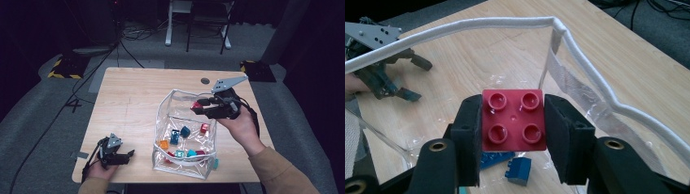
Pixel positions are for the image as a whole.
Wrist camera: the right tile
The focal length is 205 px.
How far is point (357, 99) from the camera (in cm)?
39.6
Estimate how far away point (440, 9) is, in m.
1.47
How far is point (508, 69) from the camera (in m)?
0.42
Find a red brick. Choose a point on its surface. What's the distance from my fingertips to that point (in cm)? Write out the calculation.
Where the fingertips would meet: at (511, 108), depth ≈ 11.2 cm
Red brick: at (514, 120), depth ≈ 10.4 cm
Forward = object depth − fingertip depth = 10.4 − 11.2 = -0.8 cm
Right of the fingertips ≈ 0.1 cm
Down from the fingertips ≈ 0.6 cm
Total distance = √(forward² + right² + down²) = √((-0.8)² + 0.1² + 0.6²) = 1.0 cm
